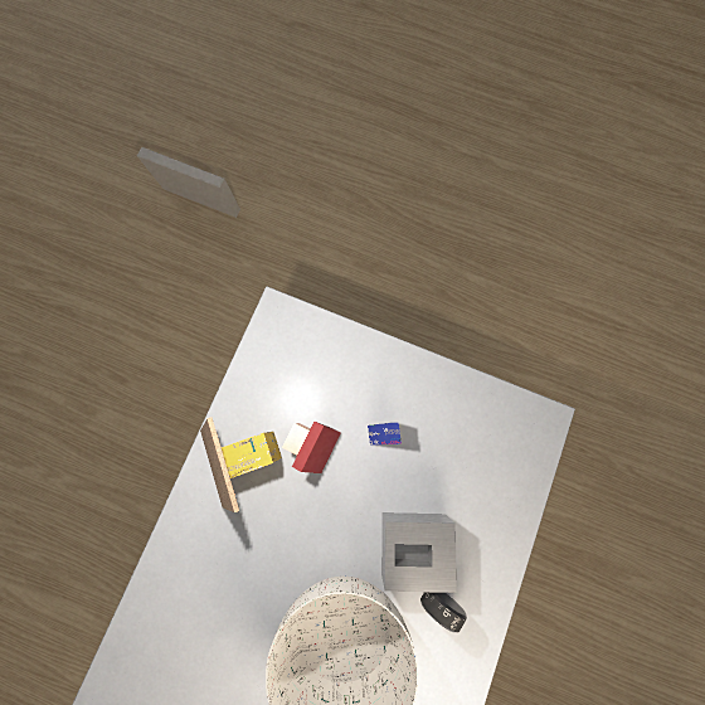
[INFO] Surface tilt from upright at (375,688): 23°
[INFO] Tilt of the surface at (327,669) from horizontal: 0°
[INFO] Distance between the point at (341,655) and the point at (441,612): 22.5 cm
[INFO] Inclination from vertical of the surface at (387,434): 37°
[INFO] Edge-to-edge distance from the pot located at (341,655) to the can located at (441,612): 4.5 cm
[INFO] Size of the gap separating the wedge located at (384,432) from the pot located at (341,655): 25.0 cm
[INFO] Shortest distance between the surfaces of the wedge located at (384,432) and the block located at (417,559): 13.8 cm
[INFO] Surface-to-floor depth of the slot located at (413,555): 4.0 cm
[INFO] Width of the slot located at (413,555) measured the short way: 3.9 cm
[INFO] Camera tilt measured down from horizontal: 80°
